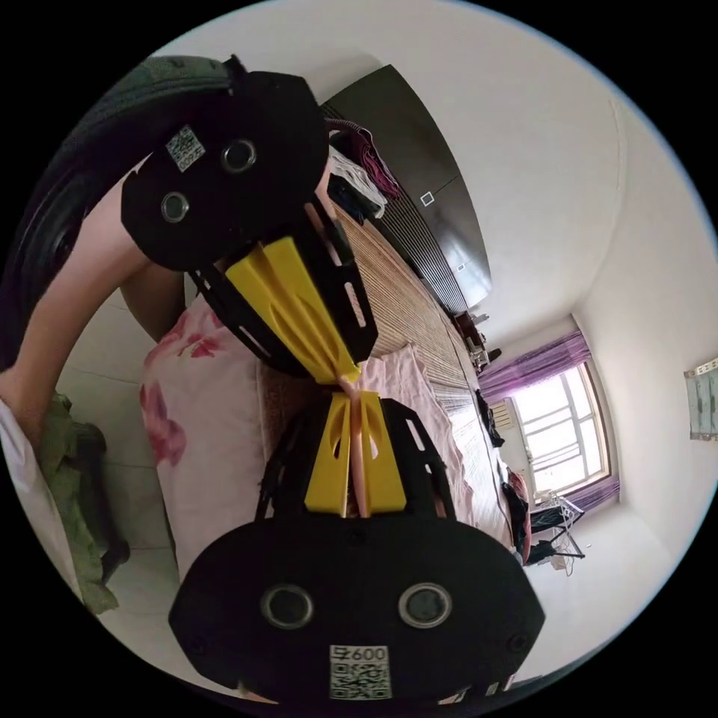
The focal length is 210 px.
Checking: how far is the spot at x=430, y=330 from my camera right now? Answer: about 0.810m
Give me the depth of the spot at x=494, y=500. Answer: about 0.794m
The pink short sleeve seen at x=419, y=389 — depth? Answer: about 0.440m
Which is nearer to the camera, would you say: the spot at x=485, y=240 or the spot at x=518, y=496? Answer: the spot at x=518, y=496
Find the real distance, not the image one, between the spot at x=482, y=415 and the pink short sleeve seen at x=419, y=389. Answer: about 1.033m
